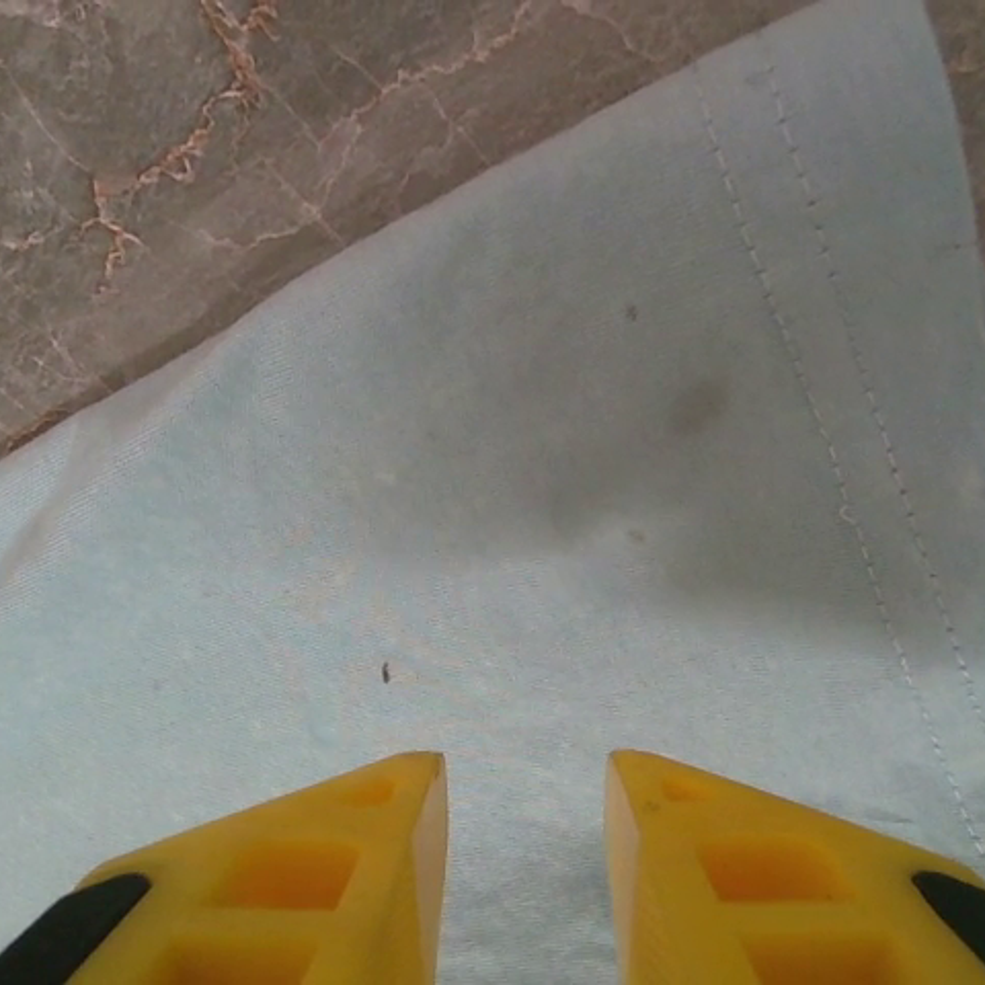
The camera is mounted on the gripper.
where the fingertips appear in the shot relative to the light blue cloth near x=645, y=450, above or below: below
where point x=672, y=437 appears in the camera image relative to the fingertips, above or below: above
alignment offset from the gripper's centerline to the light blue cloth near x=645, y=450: right by 0.6 in, up by 1.1 in
